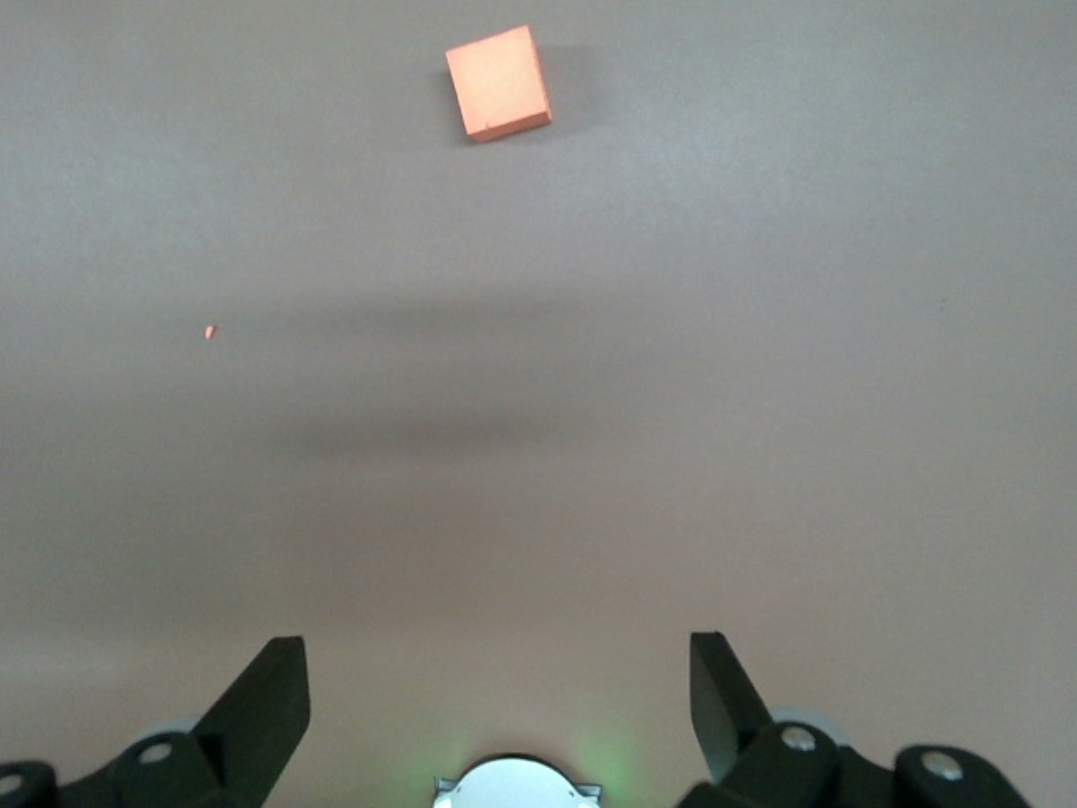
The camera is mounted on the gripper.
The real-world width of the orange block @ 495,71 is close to 6cm.
